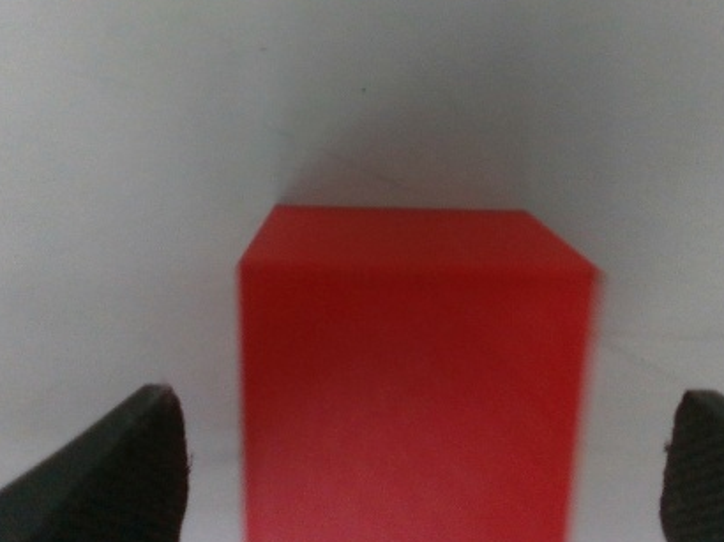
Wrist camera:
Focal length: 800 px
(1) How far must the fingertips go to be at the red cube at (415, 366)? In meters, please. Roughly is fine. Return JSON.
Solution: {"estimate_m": 0.02}
